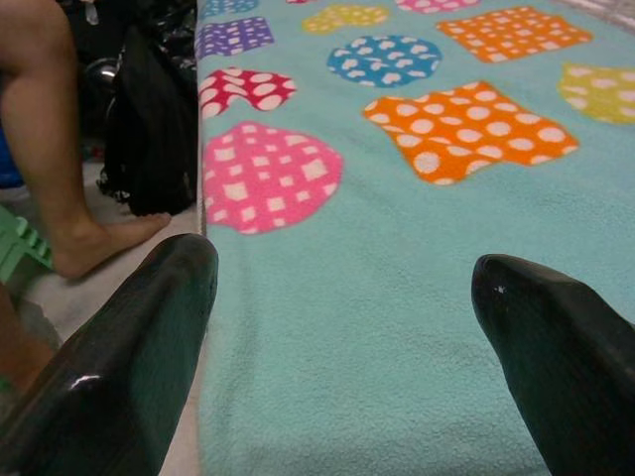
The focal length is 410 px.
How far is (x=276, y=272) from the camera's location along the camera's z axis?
25.3 cm

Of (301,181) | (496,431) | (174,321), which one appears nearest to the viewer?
(174,321)

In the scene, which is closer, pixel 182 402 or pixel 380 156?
pixel 182 402

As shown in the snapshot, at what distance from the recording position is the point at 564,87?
380mm

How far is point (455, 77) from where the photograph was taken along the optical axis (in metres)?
0.42

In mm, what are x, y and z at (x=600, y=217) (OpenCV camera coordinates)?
(176, -12, 256)

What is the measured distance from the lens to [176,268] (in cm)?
7.8

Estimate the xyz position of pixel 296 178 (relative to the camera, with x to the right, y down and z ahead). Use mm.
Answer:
(-20, -45, 317)

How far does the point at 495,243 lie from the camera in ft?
0.82

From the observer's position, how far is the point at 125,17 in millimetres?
900

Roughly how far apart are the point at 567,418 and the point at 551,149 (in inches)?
11.79

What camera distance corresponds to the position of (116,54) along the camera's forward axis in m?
0.97

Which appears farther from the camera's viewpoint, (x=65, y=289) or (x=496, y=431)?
(x=65, y=289)

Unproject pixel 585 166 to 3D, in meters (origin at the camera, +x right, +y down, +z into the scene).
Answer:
(0.192, -0.051, 0.295)

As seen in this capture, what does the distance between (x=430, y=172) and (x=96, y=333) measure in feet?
0.91

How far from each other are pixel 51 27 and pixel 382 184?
0.66 metres

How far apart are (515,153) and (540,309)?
10.95 inches

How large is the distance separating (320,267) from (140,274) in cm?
18.0

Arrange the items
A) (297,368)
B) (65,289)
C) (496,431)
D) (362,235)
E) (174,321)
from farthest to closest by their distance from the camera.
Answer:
(65,289) → (362,235) → (297,368) → (496,431) → (174,321)

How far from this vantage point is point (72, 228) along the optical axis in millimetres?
784

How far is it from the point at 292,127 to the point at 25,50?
0.55 m

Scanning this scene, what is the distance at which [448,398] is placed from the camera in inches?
7.40

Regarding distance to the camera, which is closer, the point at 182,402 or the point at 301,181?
the point at 182,402
